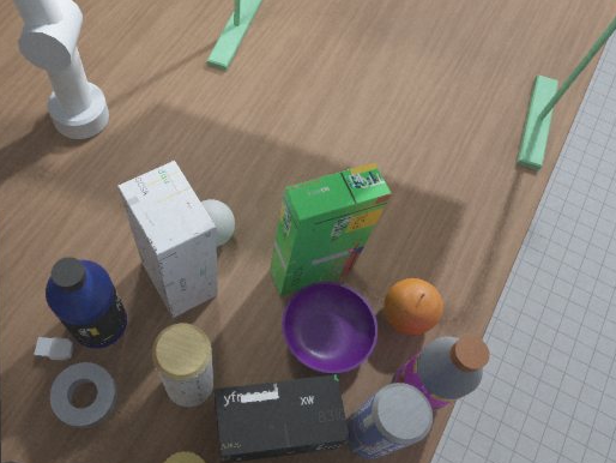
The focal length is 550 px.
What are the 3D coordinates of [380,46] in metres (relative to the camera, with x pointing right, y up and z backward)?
(0.105, 0.273, -0.871)

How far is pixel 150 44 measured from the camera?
816mm

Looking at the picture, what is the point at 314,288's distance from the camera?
2.110ft

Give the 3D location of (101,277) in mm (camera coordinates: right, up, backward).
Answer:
(-202, -45, -523)

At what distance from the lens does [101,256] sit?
648 mm

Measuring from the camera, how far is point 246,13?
2.794 feet

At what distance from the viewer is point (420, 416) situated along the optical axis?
1.567 ft

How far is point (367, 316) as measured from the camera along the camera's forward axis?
63.9 cm

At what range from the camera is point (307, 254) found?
1.889 feet

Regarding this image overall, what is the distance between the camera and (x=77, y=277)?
486mm

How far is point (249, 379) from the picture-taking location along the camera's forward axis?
0.603m
